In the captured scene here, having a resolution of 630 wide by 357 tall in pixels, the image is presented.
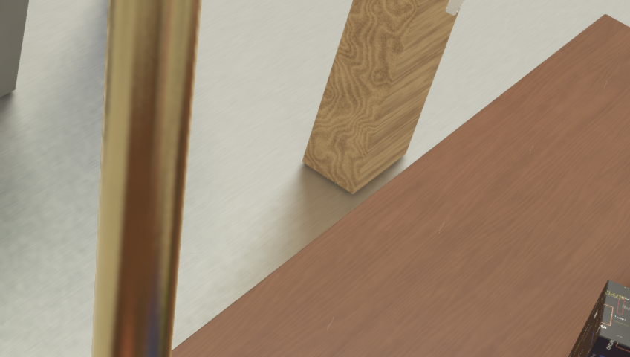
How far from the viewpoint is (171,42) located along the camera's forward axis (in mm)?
792

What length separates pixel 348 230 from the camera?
141.3 centimetres

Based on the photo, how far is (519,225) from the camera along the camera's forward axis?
1.492 metres

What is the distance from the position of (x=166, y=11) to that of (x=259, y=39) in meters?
2.081

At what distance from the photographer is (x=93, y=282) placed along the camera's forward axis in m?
2.196

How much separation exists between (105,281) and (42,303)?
128.2 centimetres

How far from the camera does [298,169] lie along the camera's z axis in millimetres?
2552

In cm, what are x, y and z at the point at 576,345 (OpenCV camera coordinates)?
(21.1, 13.5, 114.9)

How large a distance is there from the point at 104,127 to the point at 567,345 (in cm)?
66.7

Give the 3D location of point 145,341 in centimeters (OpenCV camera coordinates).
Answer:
(-10.8, 10.4, 90.9)

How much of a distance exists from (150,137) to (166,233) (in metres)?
0.073

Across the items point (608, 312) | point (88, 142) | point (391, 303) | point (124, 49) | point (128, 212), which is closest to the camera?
point (124, 49)

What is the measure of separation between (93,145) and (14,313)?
441mm

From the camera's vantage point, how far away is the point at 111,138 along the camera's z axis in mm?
832

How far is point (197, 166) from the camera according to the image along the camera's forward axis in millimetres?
2484

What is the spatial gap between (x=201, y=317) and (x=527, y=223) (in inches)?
32.32

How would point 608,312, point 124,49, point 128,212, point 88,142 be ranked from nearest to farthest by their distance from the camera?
1. point 124,49
2. point 128,212
3. point 608,312
4. point 88,142

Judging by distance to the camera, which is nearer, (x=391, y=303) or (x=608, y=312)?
(x=608, y=312)

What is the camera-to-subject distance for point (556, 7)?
327.8 centimetres

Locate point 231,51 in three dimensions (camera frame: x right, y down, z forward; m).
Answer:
(-0.164, -0.248, 2.792)

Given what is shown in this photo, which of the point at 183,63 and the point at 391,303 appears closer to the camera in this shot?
the point at 183,63

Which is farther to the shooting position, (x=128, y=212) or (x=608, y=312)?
(x=608, y=312)

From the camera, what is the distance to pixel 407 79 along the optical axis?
2443 mm
